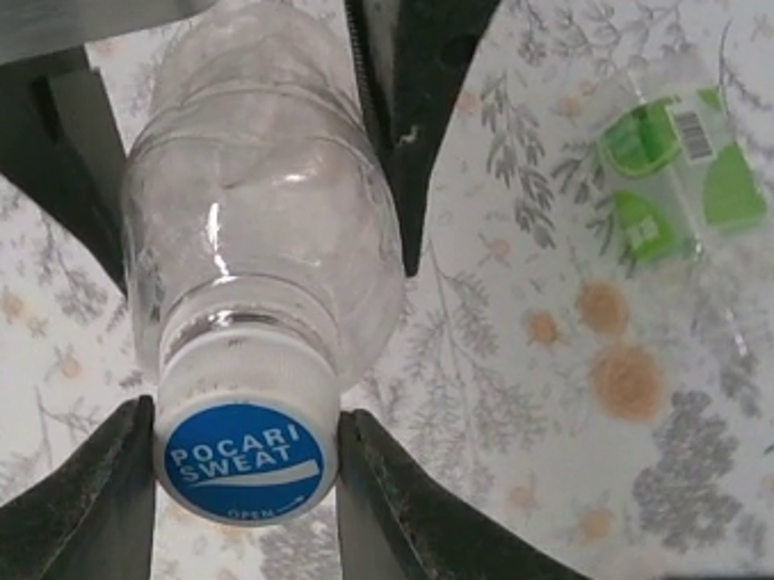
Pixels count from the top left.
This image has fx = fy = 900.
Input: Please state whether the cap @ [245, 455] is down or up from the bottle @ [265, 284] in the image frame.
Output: Down.
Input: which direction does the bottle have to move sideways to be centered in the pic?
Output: Right.
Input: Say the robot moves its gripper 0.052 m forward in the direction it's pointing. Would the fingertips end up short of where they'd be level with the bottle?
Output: No.
